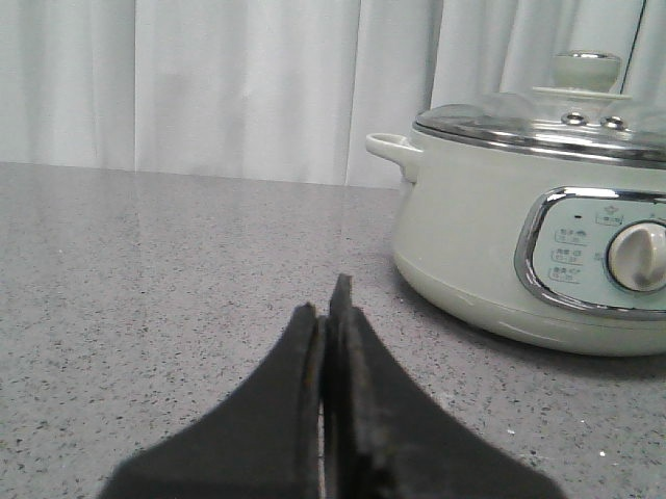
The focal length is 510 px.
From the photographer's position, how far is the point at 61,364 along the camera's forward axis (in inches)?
11.34

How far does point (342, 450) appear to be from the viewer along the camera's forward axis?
0.082m

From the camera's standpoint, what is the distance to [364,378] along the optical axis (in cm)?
8.5

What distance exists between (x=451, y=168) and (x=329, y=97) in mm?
445

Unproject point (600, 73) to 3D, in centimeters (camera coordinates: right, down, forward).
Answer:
(18.9, -10.8, 36.4)

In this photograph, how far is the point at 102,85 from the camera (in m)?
0.717

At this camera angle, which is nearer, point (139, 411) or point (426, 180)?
point (139, 411)

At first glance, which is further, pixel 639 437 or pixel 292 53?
pixel 292 53

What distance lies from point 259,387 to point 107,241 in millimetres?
445

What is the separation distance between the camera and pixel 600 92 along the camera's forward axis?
37.1 centimetres

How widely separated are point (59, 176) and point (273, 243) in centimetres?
38.1

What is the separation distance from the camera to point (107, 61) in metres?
0.706

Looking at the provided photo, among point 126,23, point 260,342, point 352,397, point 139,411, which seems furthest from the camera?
point 126,23

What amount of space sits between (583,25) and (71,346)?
0.763 m

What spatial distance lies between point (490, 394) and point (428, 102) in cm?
54.9

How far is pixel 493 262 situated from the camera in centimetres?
31.9

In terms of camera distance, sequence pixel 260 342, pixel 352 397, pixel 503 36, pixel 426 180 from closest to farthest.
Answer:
pixel 352 397, pixel 260 342, pixel 426 180, pixel 503 36

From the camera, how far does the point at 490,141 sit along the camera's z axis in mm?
314

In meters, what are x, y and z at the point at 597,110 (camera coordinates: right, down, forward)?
(0.170, -0.075, 0.332)

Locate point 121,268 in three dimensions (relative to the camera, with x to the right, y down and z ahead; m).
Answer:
(-0.174, 0.035, 0.420)

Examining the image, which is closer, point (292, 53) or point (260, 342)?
point (260, 342)

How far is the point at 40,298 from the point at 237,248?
171 mm

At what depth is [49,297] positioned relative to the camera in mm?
363
